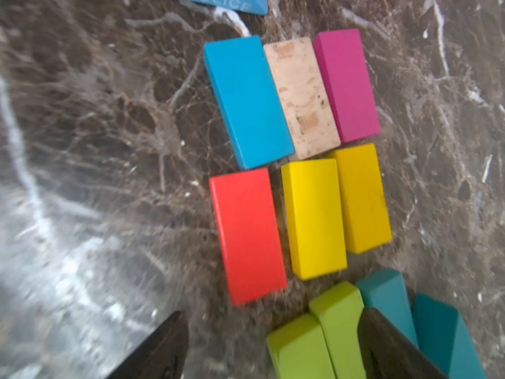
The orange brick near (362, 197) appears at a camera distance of 13.5 centimetres.
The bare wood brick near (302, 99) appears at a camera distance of 12.3 centimetres.
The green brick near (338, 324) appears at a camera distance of 12.7 centimetres.
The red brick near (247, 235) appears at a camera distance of 11.1 centimetres.
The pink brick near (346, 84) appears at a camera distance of 13.1 centimetres.
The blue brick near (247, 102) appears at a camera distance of 11.2 centimetres.
